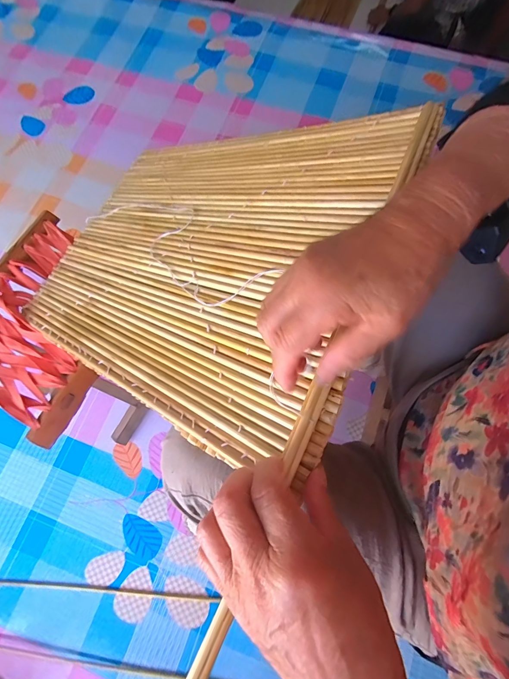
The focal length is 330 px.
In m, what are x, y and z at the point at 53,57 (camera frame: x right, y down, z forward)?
(-0.557, -0.783, 0.913)

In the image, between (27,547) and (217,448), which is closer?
(217,448)

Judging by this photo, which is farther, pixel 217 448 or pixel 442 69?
pixel 442 69

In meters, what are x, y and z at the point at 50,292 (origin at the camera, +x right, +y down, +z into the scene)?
(-0.290, -0.068, 0.470)

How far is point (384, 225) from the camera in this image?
0.18m

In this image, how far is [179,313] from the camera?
336mm

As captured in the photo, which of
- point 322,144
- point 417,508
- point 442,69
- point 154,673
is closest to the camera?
point 417,508

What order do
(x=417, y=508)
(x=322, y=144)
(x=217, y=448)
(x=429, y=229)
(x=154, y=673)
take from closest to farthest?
(x=429, y=229) < (x=217, y=448) < (x=417, y=508) < (x=322, y=144) < (x=154, y=673)

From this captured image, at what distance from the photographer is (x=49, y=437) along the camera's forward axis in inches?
16.66

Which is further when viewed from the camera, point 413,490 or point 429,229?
point 413,490

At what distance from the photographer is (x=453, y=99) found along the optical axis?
2.658ft

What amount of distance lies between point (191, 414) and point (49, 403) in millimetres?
264

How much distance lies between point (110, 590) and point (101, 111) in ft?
3.57

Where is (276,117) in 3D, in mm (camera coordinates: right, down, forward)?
(56, -559, 815)

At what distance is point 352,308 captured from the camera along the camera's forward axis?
17.1cm

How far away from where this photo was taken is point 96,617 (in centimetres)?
57.8

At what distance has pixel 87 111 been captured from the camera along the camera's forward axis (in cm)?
87.1

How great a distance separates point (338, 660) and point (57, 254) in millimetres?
563

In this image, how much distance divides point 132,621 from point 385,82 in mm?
1321

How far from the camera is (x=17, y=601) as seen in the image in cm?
58.3

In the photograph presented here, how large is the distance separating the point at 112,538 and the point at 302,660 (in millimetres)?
586

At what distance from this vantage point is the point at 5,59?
35.04 inches

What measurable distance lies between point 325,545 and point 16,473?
2.350 ft
